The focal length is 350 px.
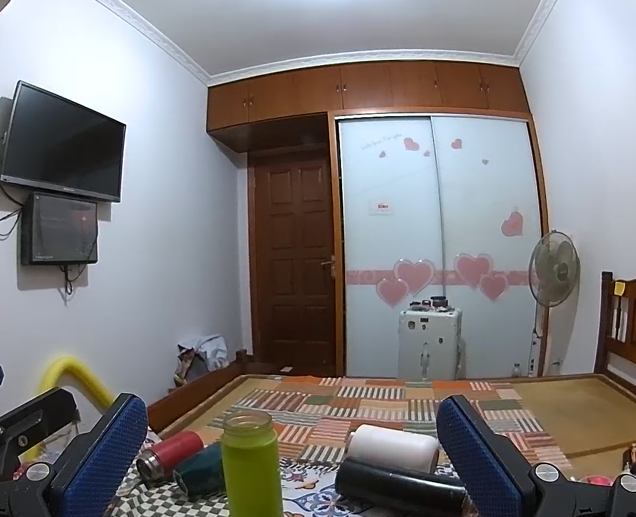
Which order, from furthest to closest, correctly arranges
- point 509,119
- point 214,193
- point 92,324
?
point 214,193, point 509,119, point 92,324

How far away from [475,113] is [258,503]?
2.651m

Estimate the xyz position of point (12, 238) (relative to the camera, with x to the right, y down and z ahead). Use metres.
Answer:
(-1.175, -0.127, 0.957)

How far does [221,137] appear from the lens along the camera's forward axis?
2.811 meters

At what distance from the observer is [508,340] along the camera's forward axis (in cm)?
215.1

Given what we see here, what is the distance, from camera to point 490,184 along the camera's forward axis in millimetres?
2216

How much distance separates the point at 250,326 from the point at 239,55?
2.405 meters

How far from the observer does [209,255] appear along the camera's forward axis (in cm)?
264.9

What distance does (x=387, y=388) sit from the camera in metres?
1.421

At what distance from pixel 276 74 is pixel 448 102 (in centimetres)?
134.3

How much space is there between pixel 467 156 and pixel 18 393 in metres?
2.897

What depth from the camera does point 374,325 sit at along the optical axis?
2.384 meters

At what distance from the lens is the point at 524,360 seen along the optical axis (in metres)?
2.111

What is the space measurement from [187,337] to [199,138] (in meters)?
1.538

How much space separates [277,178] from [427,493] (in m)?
3.082

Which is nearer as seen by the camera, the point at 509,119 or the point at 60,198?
the point at 60,198

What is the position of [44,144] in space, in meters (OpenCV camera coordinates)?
(-1.087, -0.512, 1.031)

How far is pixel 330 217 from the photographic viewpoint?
3.064 meters

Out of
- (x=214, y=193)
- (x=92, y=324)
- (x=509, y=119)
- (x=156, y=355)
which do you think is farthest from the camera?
(x=214, y=193)

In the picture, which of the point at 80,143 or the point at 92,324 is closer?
the point at 80,143

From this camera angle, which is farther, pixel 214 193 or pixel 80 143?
pixel 214 193

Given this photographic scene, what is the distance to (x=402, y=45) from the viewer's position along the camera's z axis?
7.248ft

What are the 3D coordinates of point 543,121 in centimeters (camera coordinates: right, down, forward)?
(160.0, -101.8, 194.7)
